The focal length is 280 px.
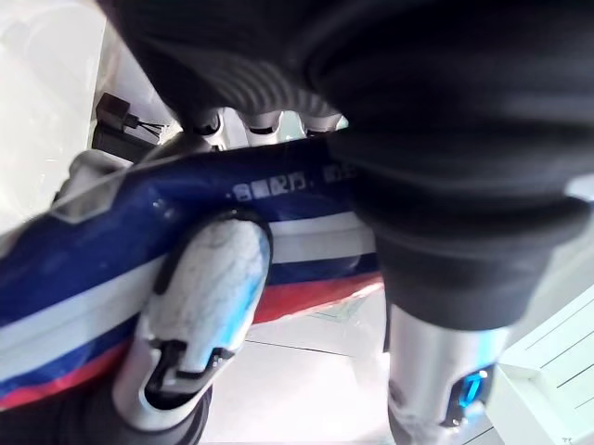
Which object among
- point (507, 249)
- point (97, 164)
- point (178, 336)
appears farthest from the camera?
point (97, 164)

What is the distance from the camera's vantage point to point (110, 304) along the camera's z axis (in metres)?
0.07

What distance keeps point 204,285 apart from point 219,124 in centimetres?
7.5

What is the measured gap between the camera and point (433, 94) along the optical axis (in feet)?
0.13

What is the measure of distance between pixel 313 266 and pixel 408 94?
0.180 ft

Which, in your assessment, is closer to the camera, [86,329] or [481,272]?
[481,272]

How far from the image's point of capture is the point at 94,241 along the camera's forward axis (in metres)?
0.07

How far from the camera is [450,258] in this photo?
50mm

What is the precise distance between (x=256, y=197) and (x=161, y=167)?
2.5 cm

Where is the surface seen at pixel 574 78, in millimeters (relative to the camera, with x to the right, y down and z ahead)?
(37, -21, 37)

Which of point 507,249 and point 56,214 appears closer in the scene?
point 507,249

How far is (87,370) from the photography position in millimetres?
78

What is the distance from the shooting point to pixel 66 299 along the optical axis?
0.237 feet

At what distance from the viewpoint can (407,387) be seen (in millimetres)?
68

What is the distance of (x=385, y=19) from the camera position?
40 millimetres

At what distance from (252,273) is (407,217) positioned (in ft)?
0.13

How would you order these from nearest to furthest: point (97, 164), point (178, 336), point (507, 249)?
point (507, 249) < point (178, 336) < point (97, 164)

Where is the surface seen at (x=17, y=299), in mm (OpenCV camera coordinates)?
(-71, 16, 69)

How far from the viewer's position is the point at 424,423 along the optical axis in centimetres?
6.9

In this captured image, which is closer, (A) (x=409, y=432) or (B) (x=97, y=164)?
(A) (x=409, y=432)

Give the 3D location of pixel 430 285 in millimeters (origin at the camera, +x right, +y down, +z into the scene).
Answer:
(24, 10, 54)

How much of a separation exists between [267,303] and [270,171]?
1.63 inches
